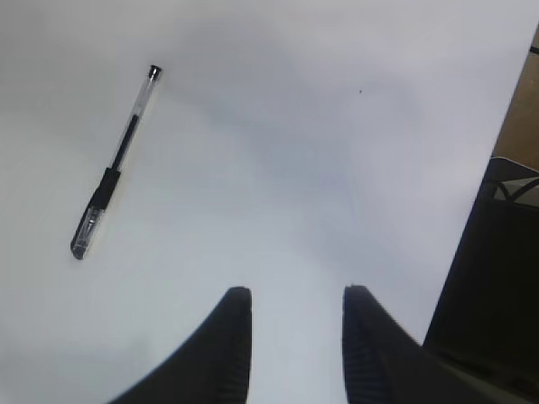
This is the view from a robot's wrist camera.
Input: Would the pen at x=97, y=205 remain out ahead of the end effector after it moves 8 centimeters forward?
Output: Yep.
Input: Right or left: which way to slide the gripper toward the pen at x=97, y=205? Reply in plain English.
Output: In the photo, the pen at x=97, y=205 is found to the left of the gripper.
